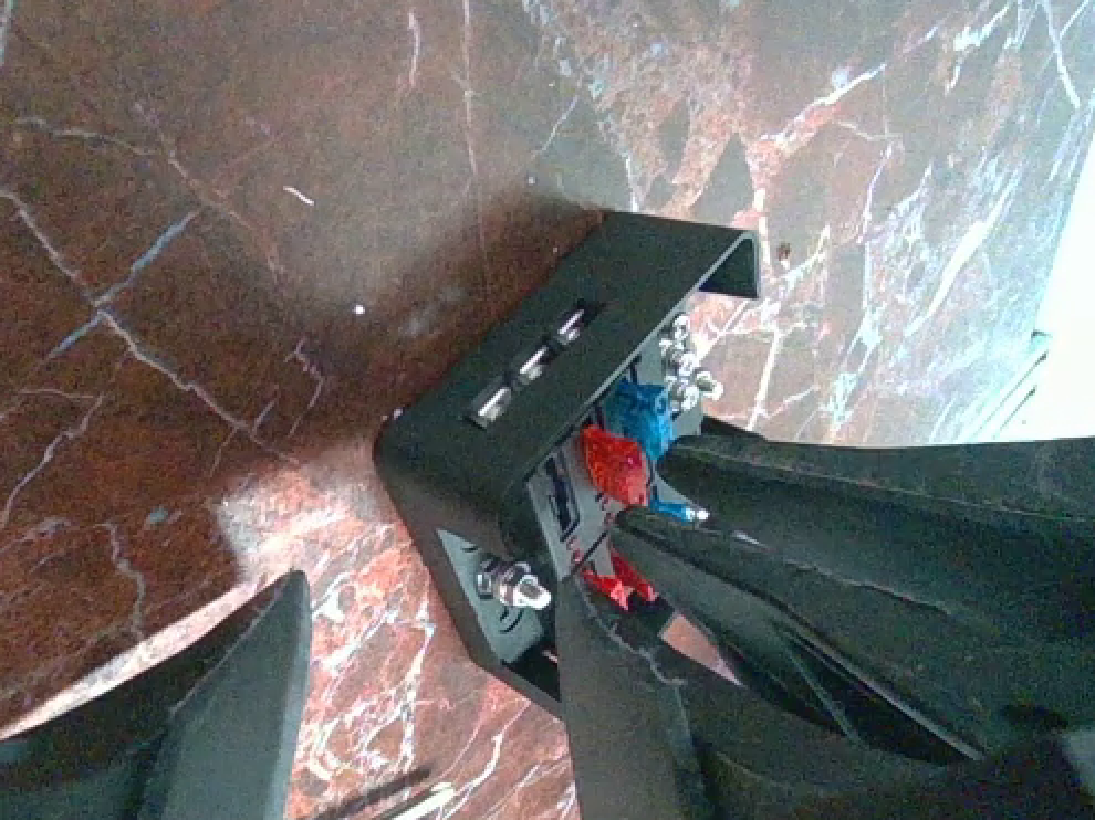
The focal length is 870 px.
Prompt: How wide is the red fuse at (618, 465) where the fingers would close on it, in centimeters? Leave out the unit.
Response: 1.2

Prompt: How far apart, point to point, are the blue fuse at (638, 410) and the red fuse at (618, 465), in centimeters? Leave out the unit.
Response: 1.2

